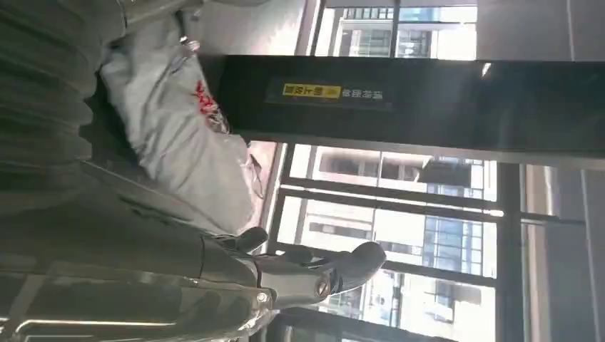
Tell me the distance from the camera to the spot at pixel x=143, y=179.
I'd estimate 38.3 centimeters.
